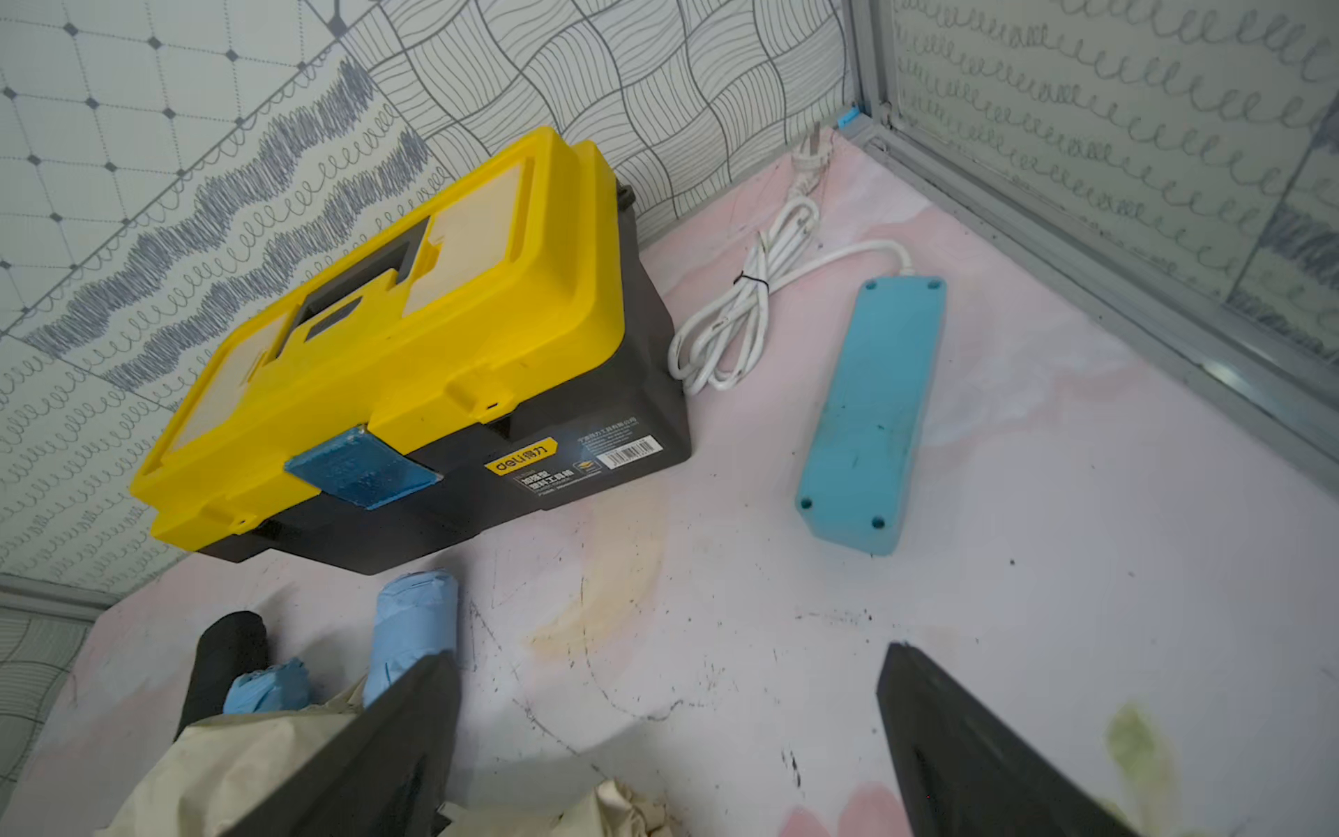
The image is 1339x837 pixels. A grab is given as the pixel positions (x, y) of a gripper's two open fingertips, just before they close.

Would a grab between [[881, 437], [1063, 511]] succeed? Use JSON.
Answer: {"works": false, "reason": "finger_hits_object"}

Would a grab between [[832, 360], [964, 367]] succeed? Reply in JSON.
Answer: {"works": true}

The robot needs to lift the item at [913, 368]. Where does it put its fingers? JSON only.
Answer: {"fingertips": [[819, 404], [951, 423]]}

